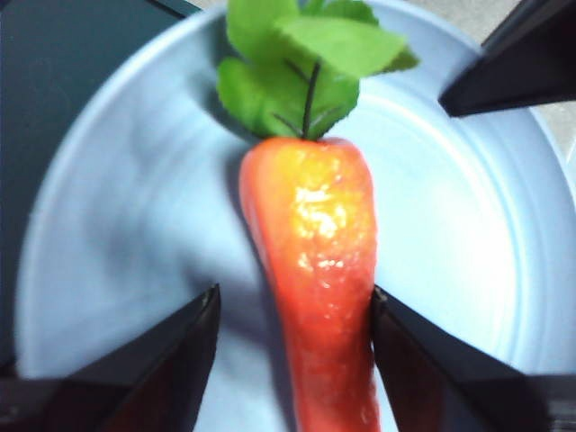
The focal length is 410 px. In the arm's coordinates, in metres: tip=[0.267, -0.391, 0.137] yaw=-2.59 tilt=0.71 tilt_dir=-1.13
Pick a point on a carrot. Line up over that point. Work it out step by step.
Carrot: pixel (314, 244)
Where the gripper would land: (294, 299)
Error right in the picture ≈ 0.004 m
Error up in the picture ≈ 0.013 m
Picture right, in the arm's axes = (cos(yaw), sin(yaw)) = (cos(-2.59), sin(-2.59)) = (-0.852, -0.524)
Picture up, in the arm's axes = (-sin(yaw), cos(yaw)) = (0.524, -0.852)
Move = error right * picture right + error up * picture up = 0.004 * (-0.852, -0.524) + 0.013 * (0.524, -0.852) = (0.003, -0.013) m
Target = tip + move = (0.267, -0.391) + (0.003, -0.013) = (0.270, -0.404) m
Length of the move = sqrt(0.003^2 + (-0.013)^2) = 0.013 m
Lined up before the move (within 0.02 m)? 0.013 < 0.02, so yes
